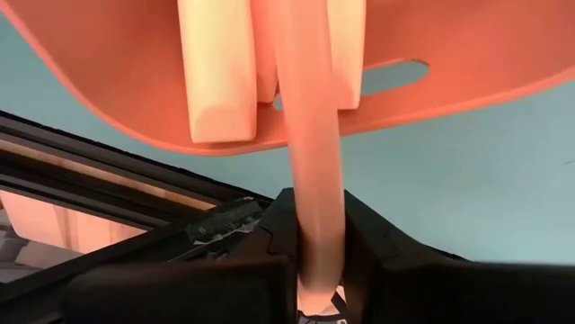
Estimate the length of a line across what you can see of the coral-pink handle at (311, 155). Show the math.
True size ~ 1.2 cm
Edges: (291, 157), (340, 153)
Size in pixels = sqrt((340 - 291)**2 + (157 - 153)**2) = 49 px
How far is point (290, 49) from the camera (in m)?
0.064
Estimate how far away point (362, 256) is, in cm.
7.1
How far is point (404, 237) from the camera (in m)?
0.070
